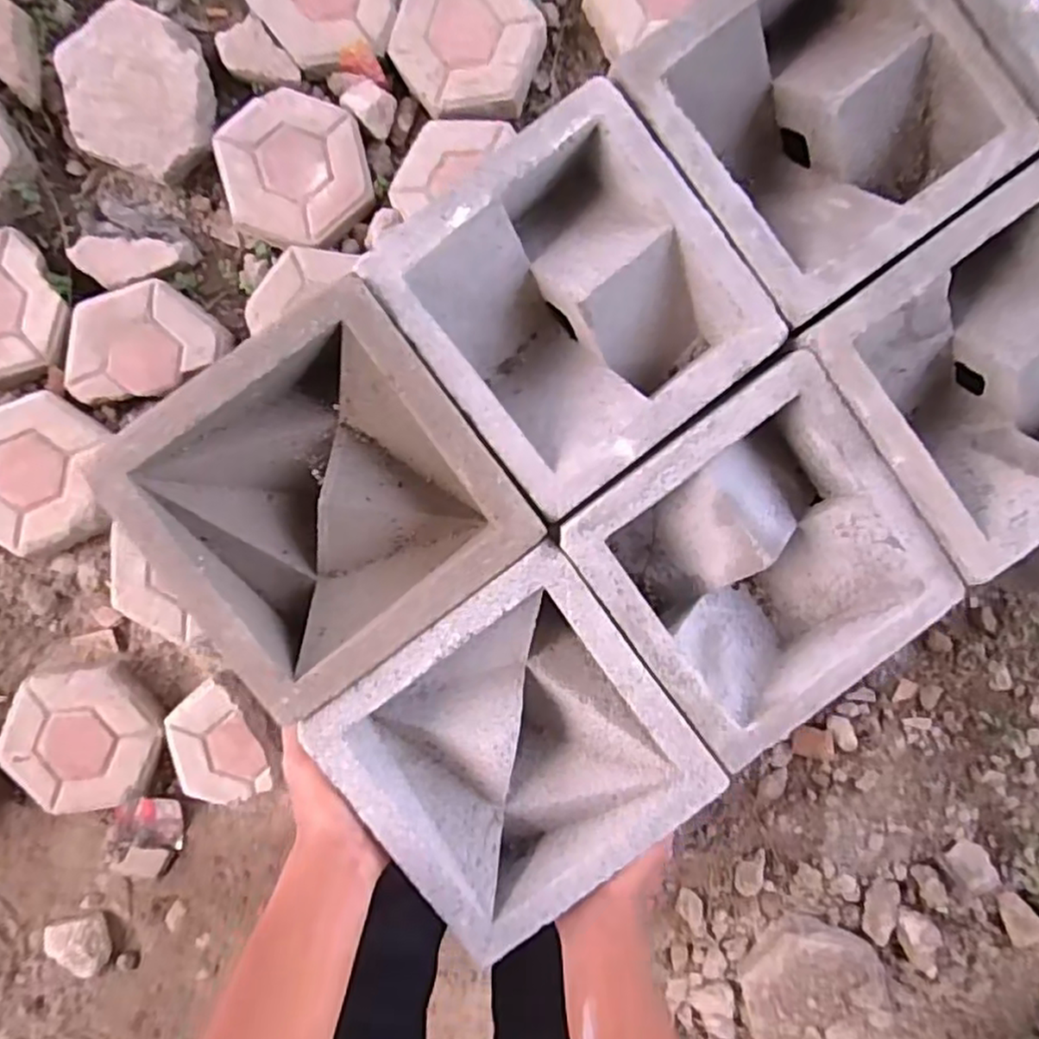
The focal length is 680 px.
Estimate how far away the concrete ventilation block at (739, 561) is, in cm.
46.4
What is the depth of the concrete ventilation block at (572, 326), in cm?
45.1
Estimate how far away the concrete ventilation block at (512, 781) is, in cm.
46.1
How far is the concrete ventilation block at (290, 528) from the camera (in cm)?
43.4
